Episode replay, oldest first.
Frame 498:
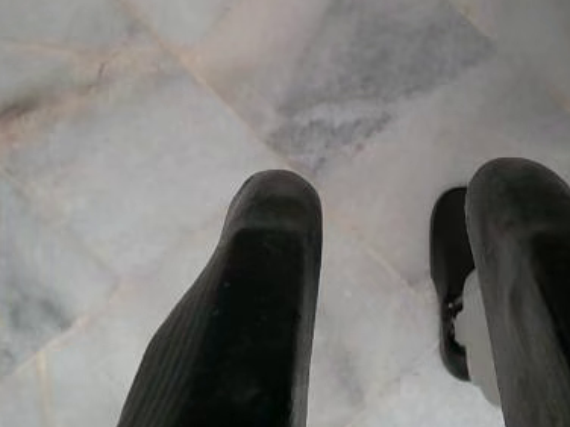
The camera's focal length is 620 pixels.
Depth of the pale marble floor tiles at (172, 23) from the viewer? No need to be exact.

672 mm

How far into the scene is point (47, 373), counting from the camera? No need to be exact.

730 mm

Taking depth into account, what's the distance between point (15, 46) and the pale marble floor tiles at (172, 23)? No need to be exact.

180 mm

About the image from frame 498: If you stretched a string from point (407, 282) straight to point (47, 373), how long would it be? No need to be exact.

408 mm

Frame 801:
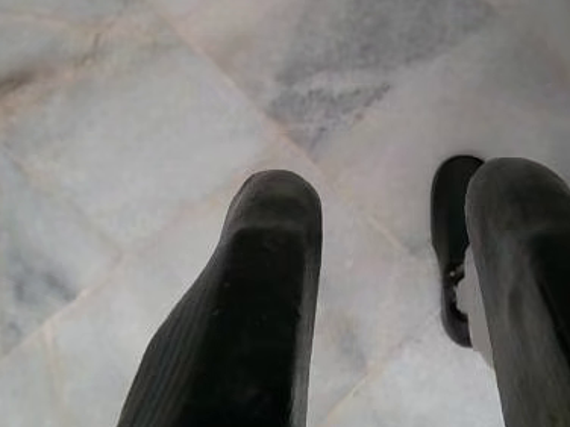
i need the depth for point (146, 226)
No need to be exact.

695 mm

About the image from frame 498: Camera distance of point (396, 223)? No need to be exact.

643 mm

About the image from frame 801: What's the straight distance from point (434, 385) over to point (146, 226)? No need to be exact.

353 mm

